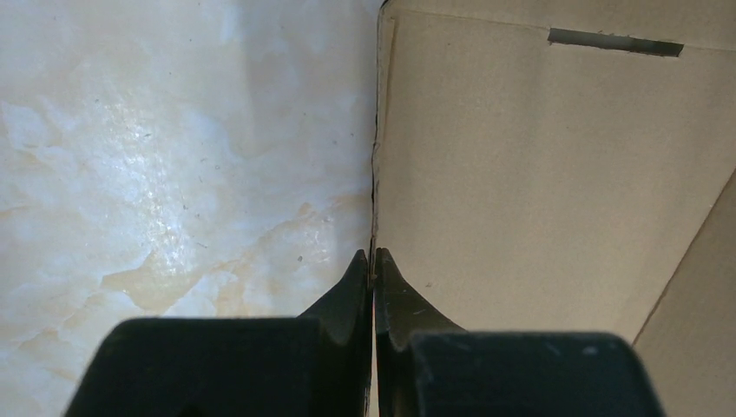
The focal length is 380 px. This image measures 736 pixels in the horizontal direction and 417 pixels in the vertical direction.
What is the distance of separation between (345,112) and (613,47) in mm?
119

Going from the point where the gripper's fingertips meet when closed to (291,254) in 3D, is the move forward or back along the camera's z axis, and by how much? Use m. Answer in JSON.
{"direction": "forward", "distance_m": 0.032}

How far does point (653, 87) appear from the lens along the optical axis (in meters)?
0.169

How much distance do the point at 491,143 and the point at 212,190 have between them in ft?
0.410

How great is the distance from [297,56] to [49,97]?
9.4 cm

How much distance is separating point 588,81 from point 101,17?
0.195 meters

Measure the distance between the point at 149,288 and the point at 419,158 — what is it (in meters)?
0.139

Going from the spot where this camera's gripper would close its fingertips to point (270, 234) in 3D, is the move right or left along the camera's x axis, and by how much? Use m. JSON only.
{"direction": "left", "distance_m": 0.049}

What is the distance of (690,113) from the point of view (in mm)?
175

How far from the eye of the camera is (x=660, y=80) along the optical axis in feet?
0.551

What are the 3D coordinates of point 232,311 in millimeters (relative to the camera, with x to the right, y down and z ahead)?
(-71, 51, 187)

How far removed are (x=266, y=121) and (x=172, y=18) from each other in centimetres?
4.9

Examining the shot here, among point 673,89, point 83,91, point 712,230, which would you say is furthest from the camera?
point 712,230

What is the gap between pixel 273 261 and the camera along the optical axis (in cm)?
18.1

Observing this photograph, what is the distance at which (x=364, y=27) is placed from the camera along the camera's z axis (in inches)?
5.94

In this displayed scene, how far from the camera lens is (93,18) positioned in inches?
5.25

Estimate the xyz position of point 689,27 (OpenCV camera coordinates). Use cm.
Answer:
(13.5, -7.8, 15.9)

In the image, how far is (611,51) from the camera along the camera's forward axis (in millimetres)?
160

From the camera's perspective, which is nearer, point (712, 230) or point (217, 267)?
point (217, 267)

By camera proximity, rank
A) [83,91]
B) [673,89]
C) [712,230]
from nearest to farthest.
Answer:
[83,91]
[673,89]
[712,230]

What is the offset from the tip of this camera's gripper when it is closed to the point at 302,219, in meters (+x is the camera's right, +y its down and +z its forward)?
(-0.034, -0.014, 0.027)

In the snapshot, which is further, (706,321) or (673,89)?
(706,321)

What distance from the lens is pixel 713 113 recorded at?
0.176m

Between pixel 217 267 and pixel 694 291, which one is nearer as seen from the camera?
pixel 217 267

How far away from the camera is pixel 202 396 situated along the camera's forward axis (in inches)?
1.19

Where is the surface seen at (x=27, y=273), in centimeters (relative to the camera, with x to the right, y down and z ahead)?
(-15.1, 2.8, 16.2)

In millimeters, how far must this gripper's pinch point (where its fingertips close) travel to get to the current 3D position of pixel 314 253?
45
